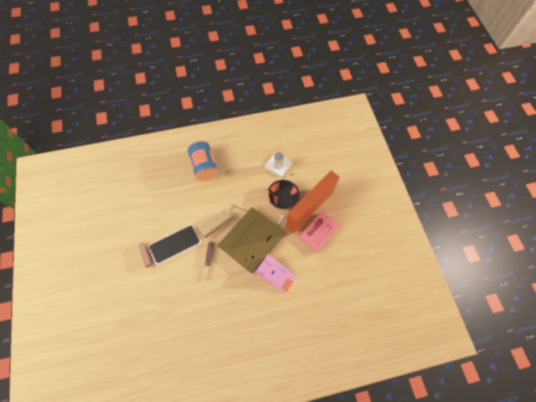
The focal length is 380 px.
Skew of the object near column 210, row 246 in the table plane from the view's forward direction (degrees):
2
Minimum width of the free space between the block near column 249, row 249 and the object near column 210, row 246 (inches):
0.5
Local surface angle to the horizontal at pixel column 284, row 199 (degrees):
0
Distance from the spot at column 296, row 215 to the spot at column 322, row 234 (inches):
5.1
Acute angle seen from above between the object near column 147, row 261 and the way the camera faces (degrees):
27
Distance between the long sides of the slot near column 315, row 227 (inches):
0.8
